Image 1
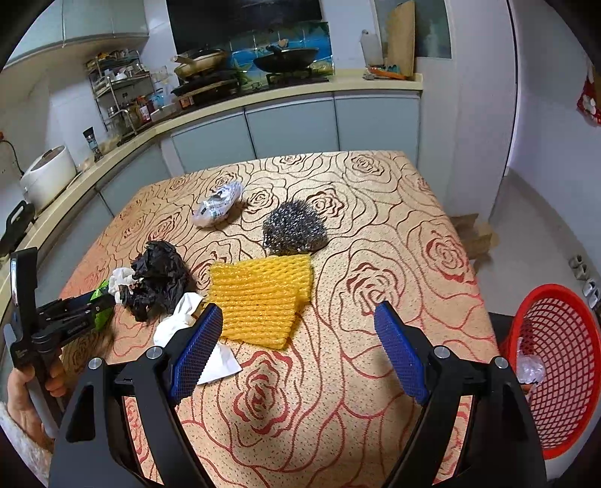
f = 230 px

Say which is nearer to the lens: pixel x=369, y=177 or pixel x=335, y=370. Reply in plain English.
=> Going with pixel x=335, y=370.
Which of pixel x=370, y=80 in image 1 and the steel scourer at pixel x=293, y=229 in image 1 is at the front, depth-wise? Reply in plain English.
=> It's the steel scourer at pixel x=293, y=229 in image 1.
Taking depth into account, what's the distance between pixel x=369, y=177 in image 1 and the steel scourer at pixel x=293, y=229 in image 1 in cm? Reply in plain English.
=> Just about 19.1 cm.
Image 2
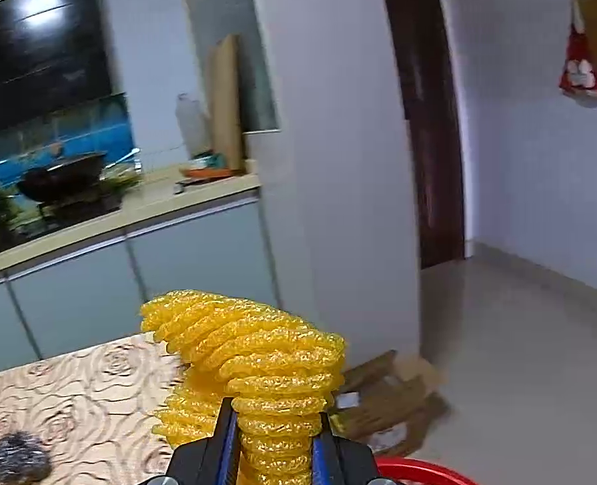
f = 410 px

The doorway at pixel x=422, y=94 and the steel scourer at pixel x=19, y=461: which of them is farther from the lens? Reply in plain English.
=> The more distant is the doorway.
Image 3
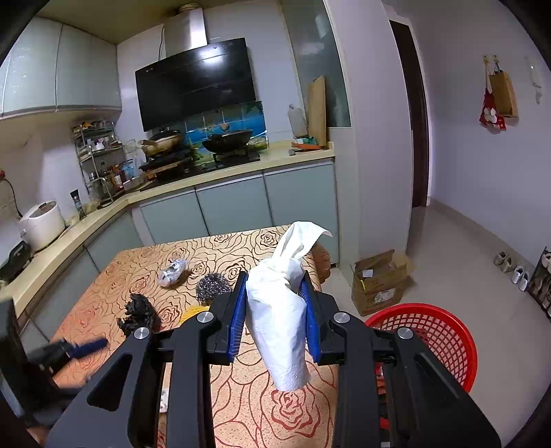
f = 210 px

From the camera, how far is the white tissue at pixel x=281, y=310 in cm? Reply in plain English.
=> I'd say 9.0 cm.
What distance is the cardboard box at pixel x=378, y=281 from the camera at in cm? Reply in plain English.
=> I'd estimate 91.9 cm.
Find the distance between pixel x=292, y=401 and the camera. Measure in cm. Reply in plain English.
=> It's 18.6 cm away.
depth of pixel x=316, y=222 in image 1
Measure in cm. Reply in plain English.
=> Its depth is about 24.1 cm.
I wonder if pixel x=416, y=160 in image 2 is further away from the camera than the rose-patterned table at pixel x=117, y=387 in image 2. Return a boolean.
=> True
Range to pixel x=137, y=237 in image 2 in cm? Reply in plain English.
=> About 104.5 cm from the camera.
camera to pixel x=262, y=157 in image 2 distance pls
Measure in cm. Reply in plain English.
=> Close to 105.9 cm.
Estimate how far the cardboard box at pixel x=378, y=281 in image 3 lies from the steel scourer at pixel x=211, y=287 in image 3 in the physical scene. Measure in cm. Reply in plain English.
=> Around 85.5 cm.
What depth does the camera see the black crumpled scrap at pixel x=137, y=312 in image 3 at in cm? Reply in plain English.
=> Its depth is about 28.4 cm.
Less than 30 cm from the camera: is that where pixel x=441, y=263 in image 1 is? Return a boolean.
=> True
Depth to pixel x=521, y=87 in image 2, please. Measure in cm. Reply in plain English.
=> Close to 170.6 cm.
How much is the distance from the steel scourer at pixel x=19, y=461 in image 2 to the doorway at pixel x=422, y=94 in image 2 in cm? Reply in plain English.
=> I'd say 219.4 cm.
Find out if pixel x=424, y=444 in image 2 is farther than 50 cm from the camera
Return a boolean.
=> True
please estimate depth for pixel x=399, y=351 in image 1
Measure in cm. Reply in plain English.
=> I'd say 8.2 cm.
